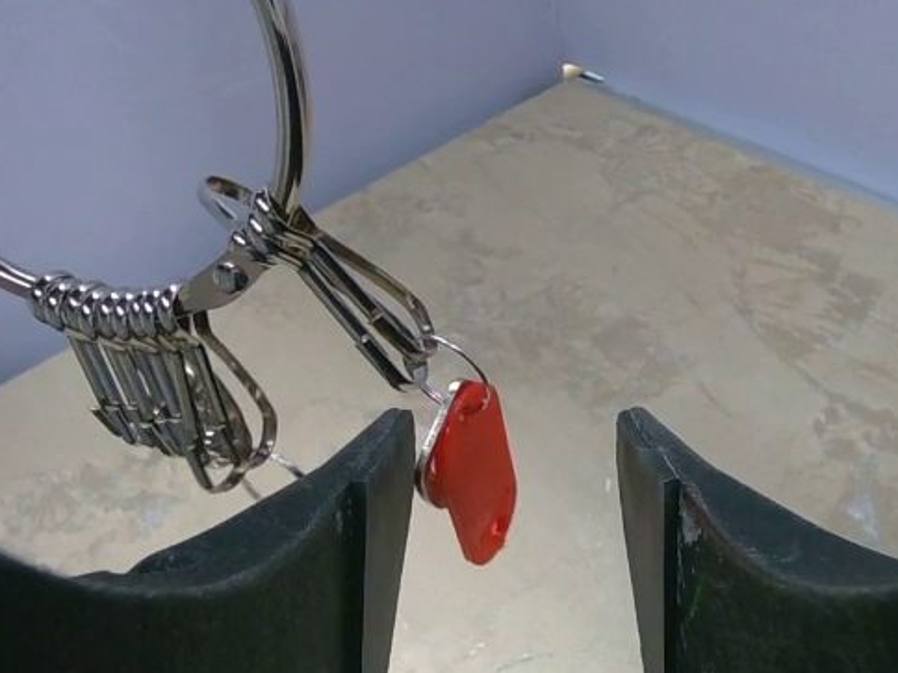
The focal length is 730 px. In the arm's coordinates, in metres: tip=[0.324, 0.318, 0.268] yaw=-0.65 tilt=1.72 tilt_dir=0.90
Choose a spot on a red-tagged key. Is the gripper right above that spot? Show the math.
Red-tagged key: at (468, 475)
Going straight down, the gripper lands at: (515, 422)
Gap right in the image ≈ -0.009 m
Gap up in the image ≈ -0.011 m
Image right, in the arm's axes = (cos(yaw), sin(yaw)) = (cos(-0.65), sin(-0.65)) = (0.796, -0.605)
Image up, in the arm's axes = (-sin(yaw), cos(yaw)) = (0.605, 0.796)
Move = gap right × image right + gap up × image up = -0.009 × (0.796, -0.605) + (-0.011) × (0.605, 0.796) = (-0.014, -0.003) m
Goal = tip + move = (0.324, 0.318) + (-0.014, -0.003) = (0.310, 0.315) m
Length of the move = √((-0.014)² + (-0.003)²) = 0.014 m
Lined up (within 0.02 m)? 0.014 < 0.02, so yes
